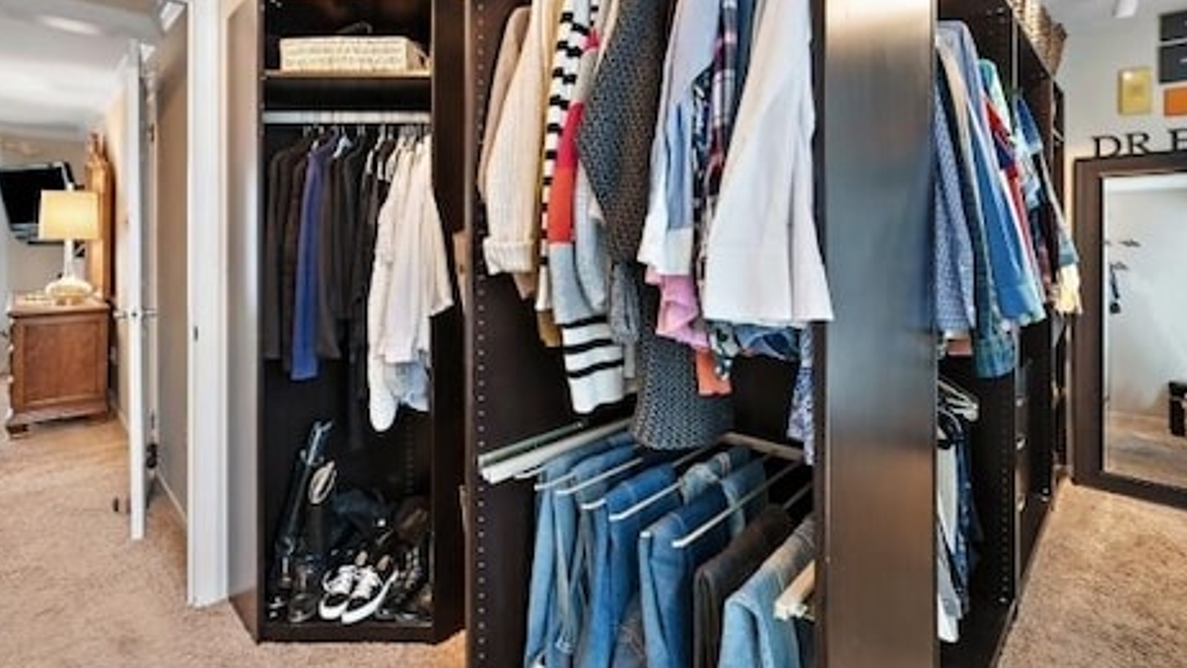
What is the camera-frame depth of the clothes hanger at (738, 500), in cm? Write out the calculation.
Opposite edges: (688, 472), (791, 472)
True span across the line of sight ≈ 19.6 cm
Apparent span = 791 - 688 = 103 px
Focal length ≈ 660 px
Distance from the camera = focal length * true span / apparent span = 660 * 19.6 / 103 = 125.6 cm
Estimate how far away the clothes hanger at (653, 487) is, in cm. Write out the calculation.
Opposite edges: (595, 520), (713, 452)
True span across the line of sight ≈ 25.5 cm
Apparent span = sqrt((713 - 595)^2 + (520 - 452)^2) = 136 px
Distance from the camera = focal length * true span / apparent span = 660 * 25.5 / 136 = 123.8 cm
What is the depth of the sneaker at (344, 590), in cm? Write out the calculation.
Opposite edges: (356, 555), (331, 620)
True span across the line of sight ≈ 22.3 cm
Apparent span = sqrt((356 - 331)^2 + (620 - 555)^2) = 70 px
Distance from the camera = focal length * true span / apparent span = 660 * 22.3 / 70 = 210.3 cm
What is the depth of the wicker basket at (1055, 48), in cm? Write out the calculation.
Opposite edges: (1059, 23), (1051, 73)
True span across the line of sight ≈ 21.4 cm
Apparent span = sqrt((1059 - 1051)^2 + (73 - 23)^2) = 51 px
Distance from the camera = focal length * true span / apparent span = 660 * 21.4 / 51 = 276.9 cm
